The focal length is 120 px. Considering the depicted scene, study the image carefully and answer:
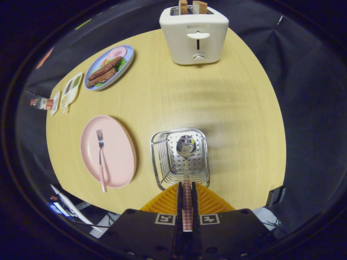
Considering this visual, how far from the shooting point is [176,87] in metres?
0.259

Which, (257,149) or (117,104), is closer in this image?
(257,149)

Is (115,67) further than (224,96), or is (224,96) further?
(115,67)

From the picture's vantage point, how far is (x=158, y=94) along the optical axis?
266 millimetres

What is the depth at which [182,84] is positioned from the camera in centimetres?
25.7

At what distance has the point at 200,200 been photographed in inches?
3.52

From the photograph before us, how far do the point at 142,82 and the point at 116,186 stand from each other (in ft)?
1.066

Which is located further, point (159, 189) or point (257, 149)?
point (159, 189)

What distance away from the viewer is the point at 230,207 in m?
0.067

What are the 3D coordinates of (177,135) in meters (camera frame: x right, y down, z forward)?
(0.009, 0.013, 0.248)

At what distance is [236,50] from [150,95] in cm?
30.6

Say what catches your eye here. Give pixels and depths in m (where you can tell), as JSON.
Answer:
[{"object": "table", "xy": [239, 108], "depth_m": 0.231}, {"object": "spoon", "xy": [186, 151], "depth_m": 0.242}, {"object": "wire cutlery holder", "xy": [159, 159]}, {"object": "fork", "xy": [100, 142], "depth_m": 0.281}, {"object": "toaster", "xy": [194, 34]}]

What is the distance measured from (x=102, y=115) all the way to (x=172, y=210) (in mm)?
281

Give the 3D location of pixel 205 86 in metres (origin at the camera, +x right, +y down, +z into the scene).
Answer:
(0.072, -0.118, 0.247)

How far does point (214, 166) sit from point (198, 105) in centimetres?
16.0

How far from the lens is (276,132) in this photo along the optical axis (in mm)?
207

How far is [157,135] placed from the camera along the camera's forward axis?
26.2cm

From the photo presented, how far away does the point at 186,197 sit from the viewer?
10.1 cm
